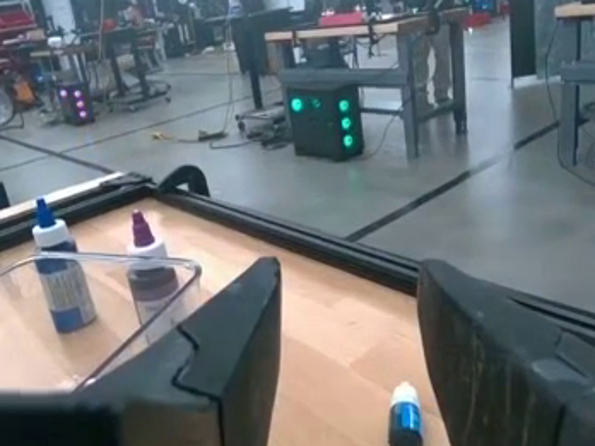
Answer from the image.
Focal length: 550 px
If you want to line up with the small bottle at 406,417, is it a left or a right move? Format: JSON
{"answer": "right"}

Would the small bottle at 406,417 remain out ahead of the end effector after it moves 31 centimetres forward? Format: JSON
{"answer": false}

